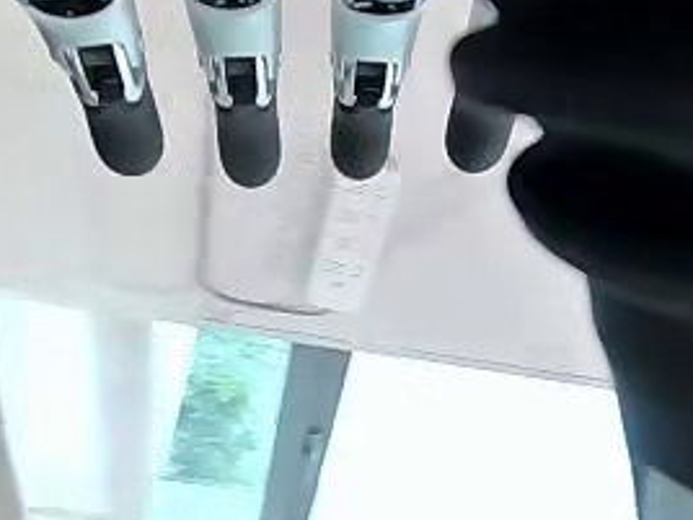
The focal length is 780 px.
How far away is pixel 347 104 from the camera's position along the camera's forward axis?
8.25 inches

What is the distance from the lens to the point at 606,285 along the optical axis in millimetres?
72

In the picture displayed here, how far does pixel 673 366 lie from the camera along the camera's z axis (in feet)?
0.238

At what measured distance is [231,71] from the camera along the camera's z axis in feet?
0.658

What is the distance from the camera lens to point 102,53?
0.153 metres

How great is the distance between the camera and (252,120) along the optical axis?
8.74 inches

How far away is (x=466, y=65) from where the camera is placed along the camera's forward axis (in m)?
0.072
